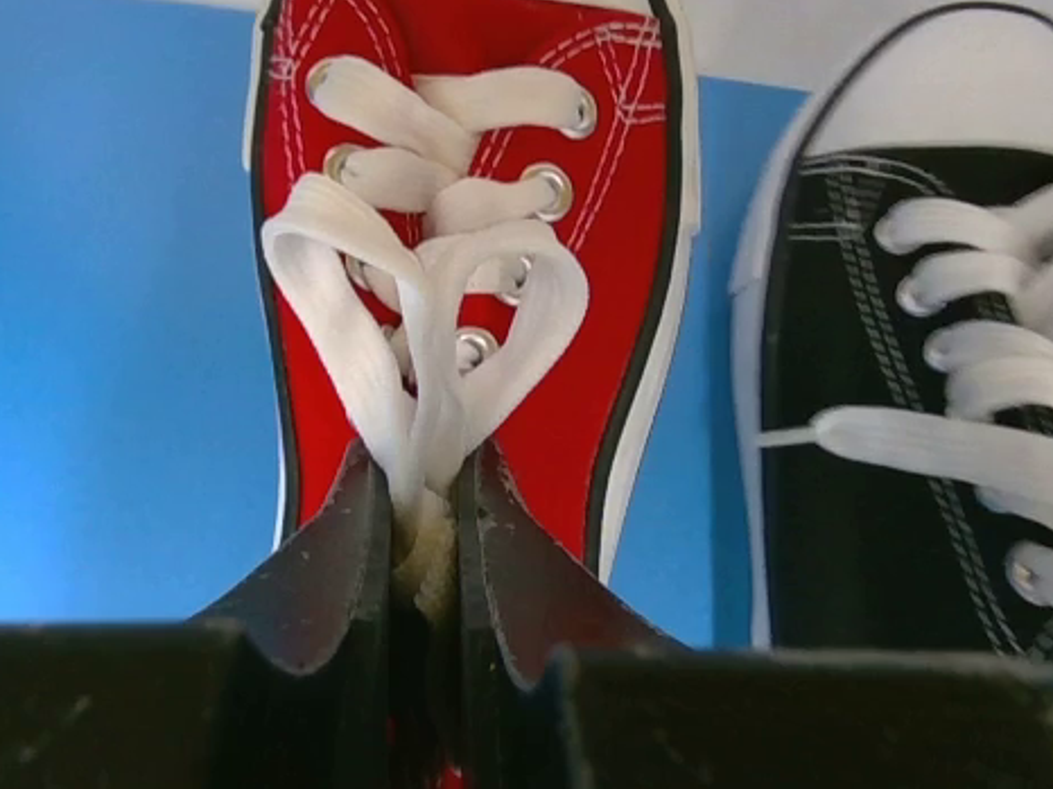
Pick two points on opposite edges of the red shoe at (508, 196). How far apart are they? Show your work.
Actual span ≈ 7.7 cm
Opposite edges: (255, 202), (697, 192)
Apparent span = √((697 − 255)² + (202 − 192)²) = 442 px
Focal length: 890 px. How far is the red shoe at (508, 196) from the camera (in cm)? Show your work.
Distance from the camera = focal length × actual span / apparent span = 890 × 7.7 / 442 = 15.5 cm
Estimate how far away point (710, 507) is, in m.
0.224
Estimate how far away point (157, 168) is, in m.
0.250
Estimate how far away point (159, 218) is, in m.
0.244
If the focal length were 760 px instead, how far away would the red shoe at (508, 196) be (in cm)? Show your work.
Distance from the camera = focal length × actual span / apparent span = 760 × 7.7 / 442 = 13.2 cm
